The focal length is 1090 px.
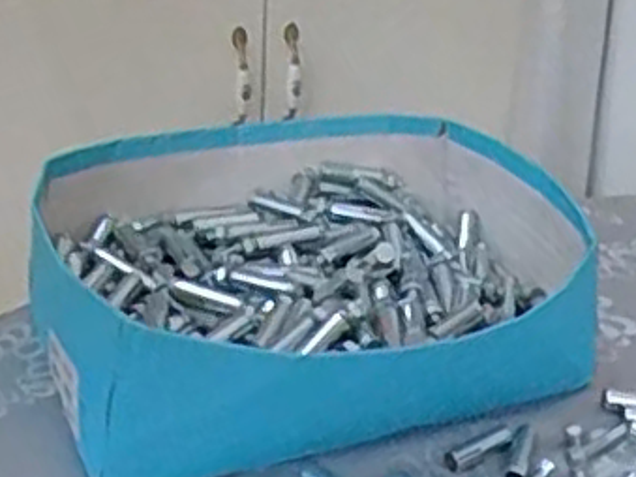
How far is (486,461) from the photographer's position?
1.826 ft

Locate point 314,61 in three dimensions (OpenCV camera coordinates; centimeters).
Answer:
(-0.4, -21.8, 133.8)

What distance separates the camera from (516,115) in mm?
1414

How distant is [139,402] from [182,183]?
221mm

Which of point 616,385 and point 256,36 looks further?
point 256,36

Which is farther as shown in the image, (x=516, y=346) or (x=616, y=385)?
(x=616, y=385)

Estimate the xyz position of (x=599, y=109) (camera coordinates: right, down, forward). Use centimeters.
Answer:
(36.4, -16.6, 138.0)

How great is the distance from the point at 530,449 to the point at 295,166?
0.255m

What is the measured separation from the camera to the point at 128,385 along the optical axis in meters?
0.496

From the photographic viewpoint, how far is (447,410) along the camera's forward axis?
0.564 meters

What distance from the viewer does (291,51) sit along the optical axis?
1.334 m

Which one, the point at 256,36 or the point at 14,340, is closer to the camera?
the point at 14,340

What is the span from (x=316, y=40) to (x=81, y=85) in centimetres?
28.5

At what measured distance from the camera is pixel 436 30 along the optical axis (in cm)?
137.7

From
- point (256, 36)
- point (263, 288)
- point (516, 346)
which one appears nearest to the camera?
point (516, 346)

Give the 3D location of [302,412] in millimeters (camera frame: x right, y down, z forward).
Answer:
(-7, 81, 519)

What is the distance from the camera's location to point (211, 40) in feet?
4.302

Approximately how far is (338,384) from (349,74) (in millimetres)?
901

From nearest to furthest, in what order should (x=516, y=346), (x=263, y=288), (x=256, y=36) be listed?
(x=516, y=346) < (x=263, y=288) < (x=256, y=36)

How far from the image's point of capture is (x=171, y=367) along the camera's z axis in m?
0.486

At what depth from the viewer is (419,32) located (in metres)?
1.374

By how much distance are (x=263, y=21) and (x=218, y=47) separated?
0.064 meters

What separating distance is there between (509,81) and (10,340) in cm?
92.5
